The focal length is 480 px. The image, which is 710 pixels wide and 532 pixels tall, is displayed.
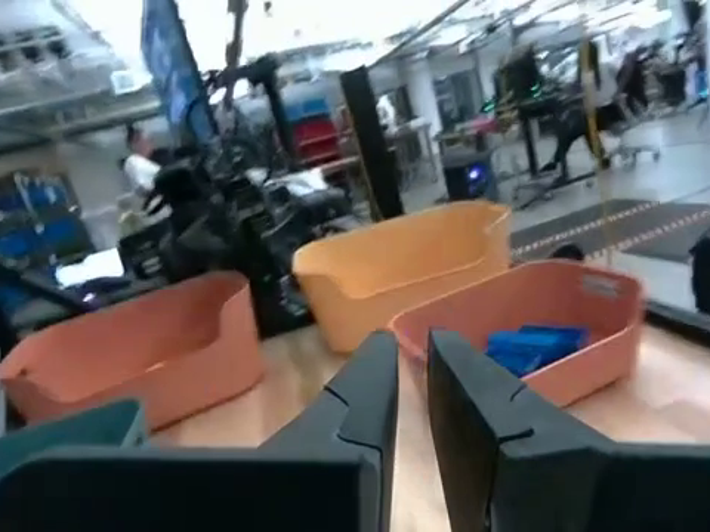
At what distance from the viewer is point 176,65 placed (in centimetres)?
109.0

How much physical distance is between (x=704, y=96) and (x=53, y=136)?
6.11 m

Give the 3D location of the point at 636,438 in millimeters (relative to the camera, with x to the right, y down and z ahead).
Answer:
(206, 126, 346)

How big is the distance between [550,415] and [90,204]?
508.6 cm

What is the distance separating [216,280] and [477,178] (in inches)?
173.96

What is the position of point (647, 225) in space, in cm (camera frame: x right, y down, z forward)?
(215.5, -30.0, 350.9)

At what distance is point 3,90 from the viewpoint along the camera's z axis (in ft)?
13.53

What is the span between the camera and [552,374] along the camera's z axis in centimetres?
37.2

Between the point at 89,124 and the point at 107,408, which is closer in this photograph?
the point at 107,408

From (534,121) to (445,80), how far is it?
957 millimetres

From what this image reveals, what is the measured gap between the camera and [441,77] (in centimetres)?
472.1

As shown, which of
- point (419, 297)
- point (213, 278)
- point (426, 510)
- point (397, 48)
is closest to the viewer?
point (426, 510)

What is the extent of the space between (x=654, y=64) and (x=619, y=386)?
533.8 centimetres

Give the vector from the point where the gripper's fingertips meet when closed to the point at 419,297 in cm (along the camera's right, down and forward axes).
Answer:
(6.6, 1.9, 47.2)

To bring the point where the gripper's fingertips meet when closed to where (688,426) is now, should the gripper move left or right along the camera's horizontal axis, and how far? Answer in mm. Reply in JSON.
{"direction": "right", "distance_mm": 231}

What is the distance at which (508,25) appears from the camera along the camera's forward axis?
459.2cm

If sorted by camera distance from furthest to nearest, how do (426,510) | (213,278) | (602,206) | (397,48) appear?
(397,48) > (602,206) > (213,278) > (426,510)

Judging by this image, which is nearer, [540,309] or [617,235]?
[540,309]

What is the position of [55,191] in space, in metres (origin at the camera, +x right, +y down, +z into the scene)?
(-2.587, -0.644, 4.154)

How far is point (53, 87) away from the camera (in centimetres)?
421.7

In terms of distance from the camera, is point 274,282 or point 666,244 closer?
point 274,282

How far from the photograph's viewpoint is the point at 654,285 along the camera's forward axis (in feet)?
8.55

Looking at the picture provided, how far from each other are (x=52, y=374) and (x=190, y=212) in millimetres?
298

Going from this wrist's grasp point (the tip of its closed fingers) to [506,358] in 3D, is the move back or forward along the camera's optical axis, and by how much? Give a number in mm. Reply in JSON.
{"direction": "forward", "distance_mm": 337}

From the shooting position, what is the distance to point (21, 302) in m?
0.68

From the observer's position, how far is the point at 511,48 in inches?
183.23

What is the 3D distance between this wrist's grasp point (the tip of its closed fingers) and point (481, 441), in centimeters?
4.1
